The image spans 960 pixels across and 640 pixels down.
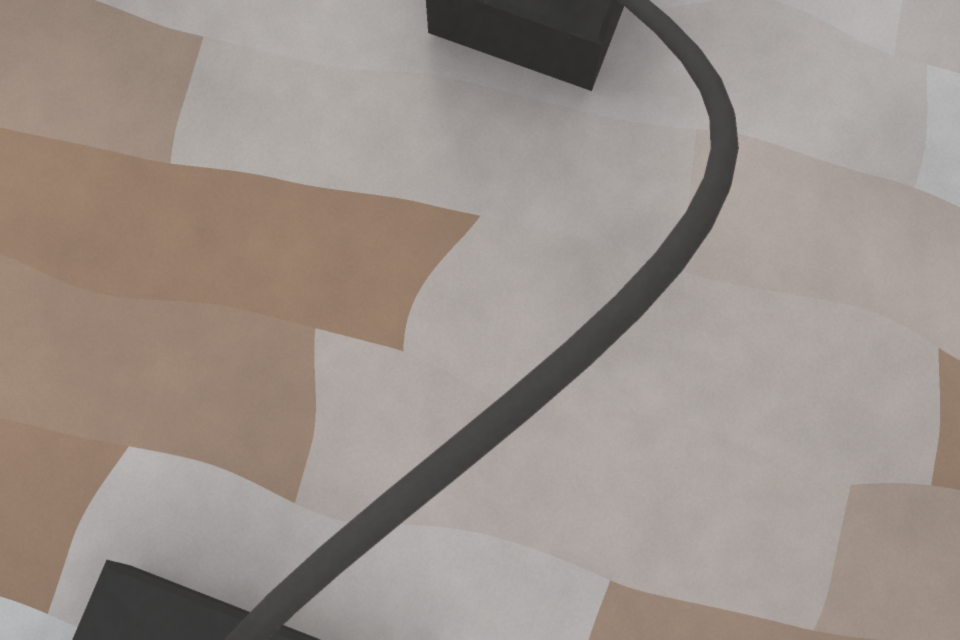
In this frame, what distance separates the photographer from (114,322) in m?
0.463

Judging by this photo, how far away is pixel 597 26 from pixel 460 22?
0.158ft

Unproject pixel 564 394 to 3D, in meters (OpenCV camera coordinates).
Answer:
(0.026, 0.023, 0.459)

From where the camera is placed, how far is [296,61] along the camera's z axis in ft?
1.583

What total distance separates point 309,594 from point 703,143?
277 millimetres

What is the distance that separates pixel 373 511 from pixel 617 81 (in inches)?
11.05

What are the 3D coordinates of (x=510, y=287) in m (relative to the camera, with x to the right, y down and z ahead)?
(0.010, -0.010, 0.466)

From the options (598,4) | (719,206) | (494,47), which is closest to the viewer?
(719,206)

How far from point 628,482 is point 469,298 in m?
0.076

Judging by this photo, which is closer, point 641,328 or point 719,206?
point 719,206

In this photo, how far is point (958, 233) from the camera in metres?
0.471

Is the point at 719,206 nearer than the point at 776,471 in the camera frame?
Yes

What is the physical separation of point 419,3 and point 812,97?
0.438 feet

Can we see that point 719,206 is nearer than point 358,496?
Yes

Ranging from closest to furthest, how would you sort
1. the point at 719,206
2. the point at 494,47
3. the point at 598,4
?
the point at 719,206, the point at 598,4, the point at 494,47

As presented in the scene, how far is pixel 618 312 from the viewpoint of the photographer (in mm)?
239

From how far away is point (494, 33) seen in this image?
46.3 cm

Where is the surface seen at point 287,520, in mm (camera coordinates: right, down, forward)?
(-59, 62, 450)

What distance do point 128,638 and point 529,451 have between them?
132mm

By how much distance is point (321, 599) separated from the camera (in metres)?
0.444

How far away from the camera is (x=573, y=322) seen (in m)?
0.464

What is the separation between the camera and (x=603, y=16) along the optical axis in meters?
0.442

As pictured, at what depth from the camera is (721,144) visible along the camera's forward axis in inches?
11.53
